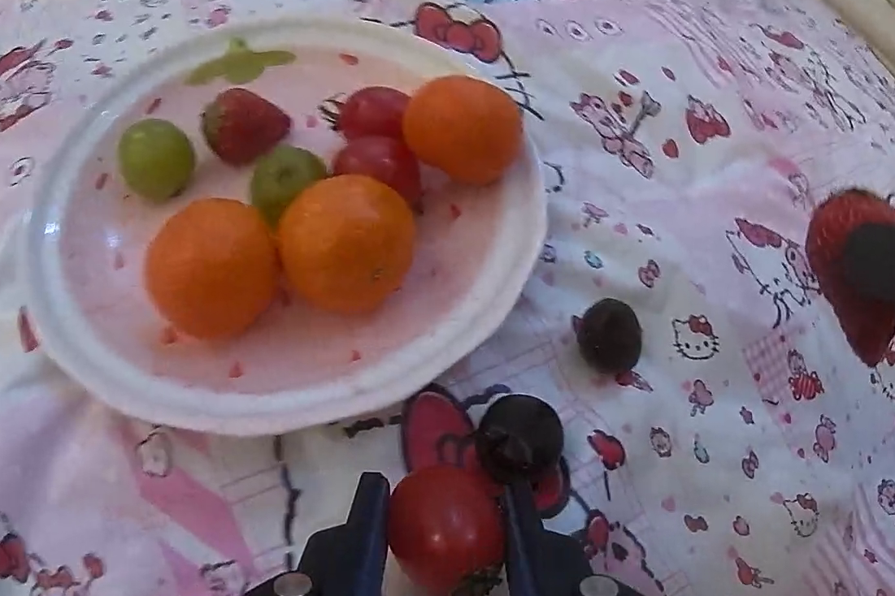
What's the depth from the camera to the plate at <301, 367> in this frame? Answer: Roughly 14.9 centimeters
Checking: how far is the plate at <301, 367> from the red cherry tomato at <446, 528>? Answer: Roughly 7.1 centimeters
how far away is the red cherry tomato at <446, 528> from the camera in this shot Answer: Roughly 10.7 centimeters
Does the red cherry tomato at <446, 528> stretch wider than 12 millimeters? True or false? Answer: True
